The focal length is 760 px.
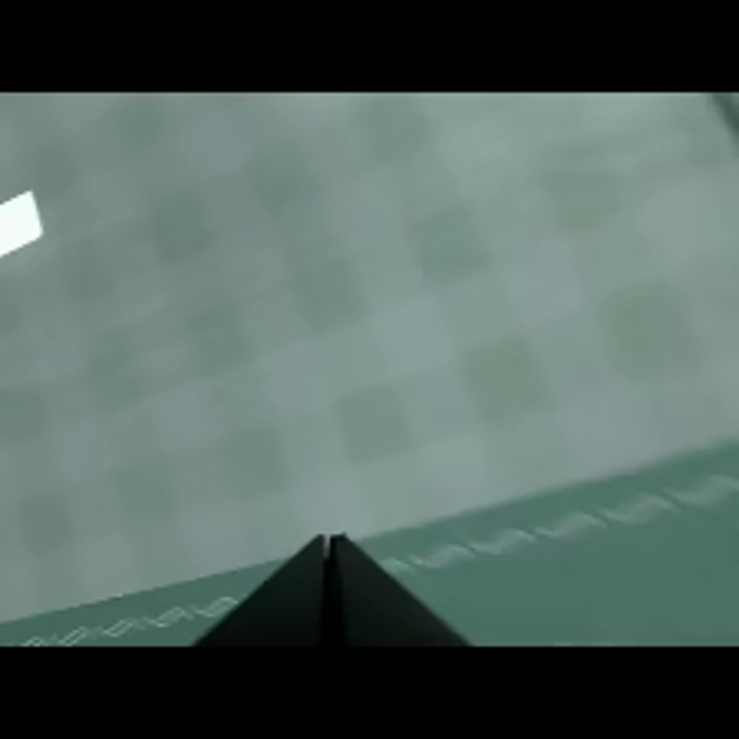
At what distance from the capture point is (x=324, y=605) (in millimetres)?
175

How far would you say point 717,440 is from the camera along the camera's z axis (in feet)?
1.258

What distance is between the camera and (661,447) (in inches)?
15.40

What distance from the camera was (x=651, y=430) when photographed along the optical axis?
1.291 ft

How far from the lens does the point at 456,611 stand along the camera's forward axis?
0.414m

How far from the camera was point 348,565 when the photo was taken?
17.3cm

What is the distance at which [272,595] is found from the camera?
6.03 inches

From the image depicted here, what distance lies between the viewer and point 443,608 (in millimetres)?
417

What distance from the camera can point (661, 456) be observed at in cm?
39.1
